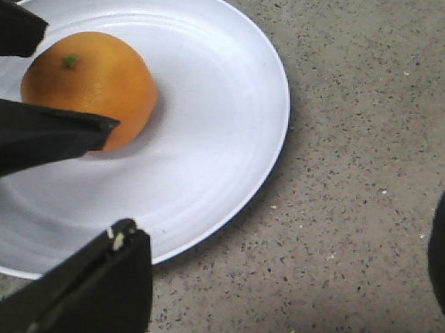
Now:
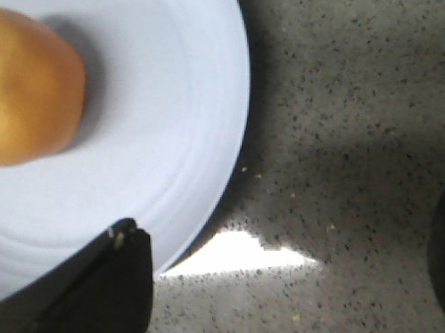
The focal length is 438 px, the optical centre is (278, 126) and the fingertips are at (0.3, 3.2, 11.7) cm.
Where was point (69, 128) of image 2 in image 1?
[132, 133]
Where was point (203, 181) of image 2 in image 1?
[227, 199]
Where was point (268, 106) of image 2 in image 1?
[289, 158]
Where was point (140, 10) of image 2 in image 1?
[204, 76]
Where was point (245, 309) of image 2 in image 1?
[242, 321]
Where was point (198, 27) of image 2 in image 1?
[246, 93]
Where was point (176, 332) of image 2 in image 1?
out of view
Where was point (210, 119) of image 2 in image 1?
[244, 153]
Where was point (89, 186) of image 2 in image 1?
[125, 189]
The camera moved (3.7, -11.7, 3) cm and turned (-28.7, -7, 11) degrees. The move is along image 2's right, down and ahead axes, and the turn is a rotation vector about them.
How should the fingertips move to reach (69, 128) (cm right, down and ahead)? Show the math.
Match in image 1: (132, 133)
Lens distortion: small
Without the rotation = (132, 133) rotated by (28.7, 7, -11) degrees = (159, -73)
Parallax in y = -73 - 128 = -201 px
Pixels from centre = -73 - 126 = -199 px
Depth = (focal length * move down - pixels from centre * move ahead) / parallax = (438 * (-11.7) - (-199) * 3) / (-201) = (-5124.6 - (-597)) / (-201) = -4527.6 / (-201) = 22.5 cm
Right of the camera = (x - centre x) * depth / focal length = (69 - 278) * 22.5 / 438 = -10.7 cm
Down from the camera = (y - centre y) * depth / focal length = (128 - 126) * 22.5 / 438 = 0.1 cm
Offset = (right, down, depth) - fingertips = (-10.7, 0.1, 22.5) - (0.3, 3.2, 11.7) = (-11.0, -3.1, 10.8) cm
Between the fingers? no
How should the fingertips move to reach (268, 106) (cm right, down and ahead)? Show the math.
Match in image 1: (289, 158)
Lens distortion: small
Without the rotation = (289, 158) rotated by (28.7, 7, -11) degrees = (331, -82)
Parallax in y = -82 - 106 = -188 px
Pixels from centre = -82 - 126 = -208 px
Depth = (focal length * move down - pixels from centre * move ahead) / parallax = (438 * (-11.7) - (-208) * 3) / (-188) = (-5124.6 - (-624)) / (-188) = -4500.6 / (-188) = 23.9 cm
Right of the camera = (x - centre x) * depth / focal length = (268 - 278) * 23.9 / 438 = -0.5 cm
Down from the camera = (y - centre y) * depth / focal length = (106 - 126) * 23.9 / 438 = -1.1 cm
Offset = (right, down, depth) - fingertips = (-0.5, -1.1, 23.9) - (0.3, 3.2, 11.7) = (-0.8, -4.3, 12.2) cm
Between the fingers? no
